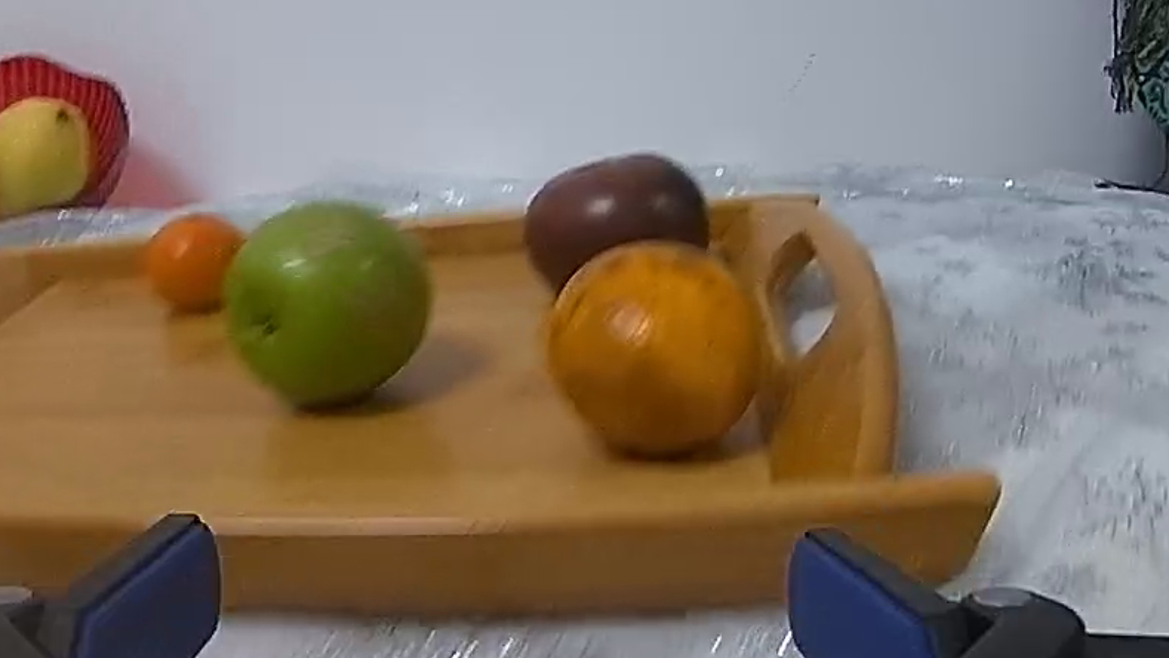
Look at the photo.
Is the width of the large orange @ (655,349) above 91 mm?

Nope.

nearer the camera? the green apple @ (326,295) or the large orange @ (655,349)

large orange

